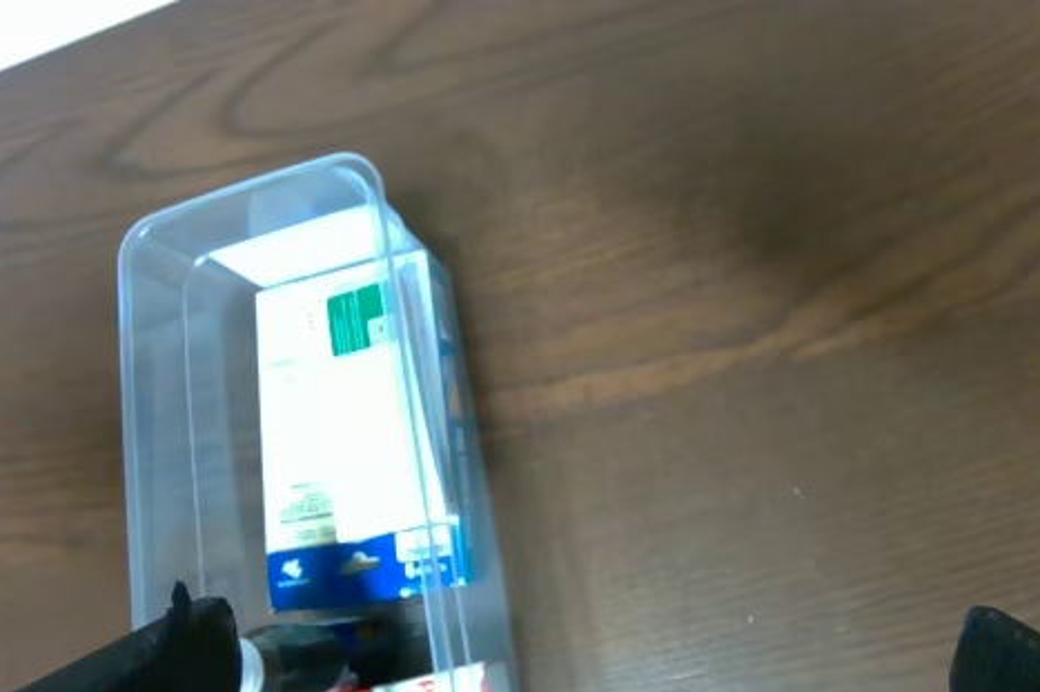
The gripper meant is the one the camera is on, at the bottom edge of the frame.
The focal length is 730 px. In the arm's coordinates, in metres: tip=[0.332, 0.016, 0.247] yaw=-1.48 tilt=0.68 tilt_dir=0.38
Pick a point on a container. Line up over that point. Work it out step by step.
Container: pixel (292, 470)
Where the gripper would land: (718, 587)
Gap right in the image ≈ -0.204 m
Gap up in the image ≈ 0.054 m
Image right, in the arm's axes = (cos(yaw), sin(yaw)) = (cos(-1.48), sin(-1.48)) = (0.091, -0.996)
Image up, in the arm's axes = (-sin(yaw), cos(yaw)) = (0.996, 0.091)
Move = gap right × image right + gap up × image up = -0.204 × (0.091, -0.996) + 0.054 × (0.996, 0.091) = (0.035, 0.208) m
Target = tip + move = (0.332, 0.016) + (0.035, 0.208) = (0.367, 0.224) m
Distance to move = √(0.035² + 0.208²) = 0.211 m
Lined up before the move (within 0.02 m)? 0.211 ≥ 0.02, so no
